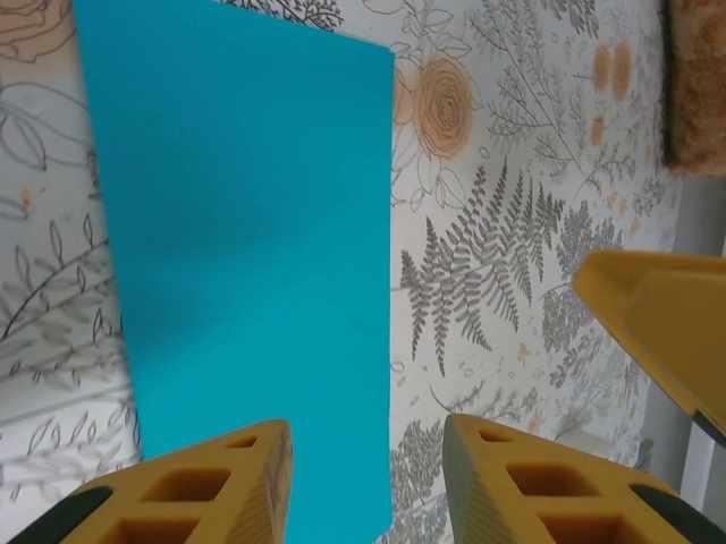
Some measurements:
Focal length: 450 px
Q1. Is the paper located at (244, 261) less than 47 millimetres from where the fingers end? Write 1 for yes and 0 for no.
A1. 0

